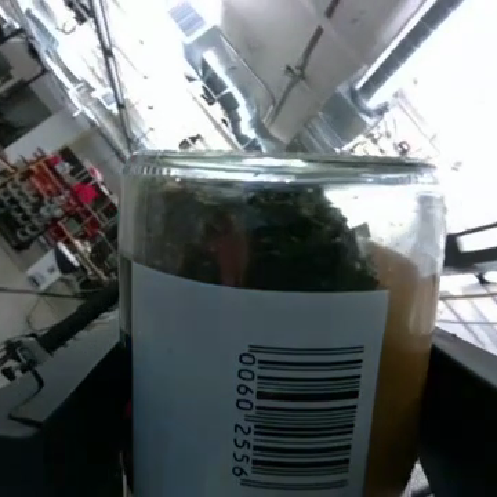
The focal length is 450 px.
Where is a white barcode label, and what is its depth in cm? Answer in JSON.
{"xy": [257, 359], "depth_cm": 6.8}
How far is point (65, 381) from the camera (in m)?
0.070
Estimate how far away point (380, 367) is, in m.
0.070
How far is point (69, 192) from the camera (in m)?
4.568
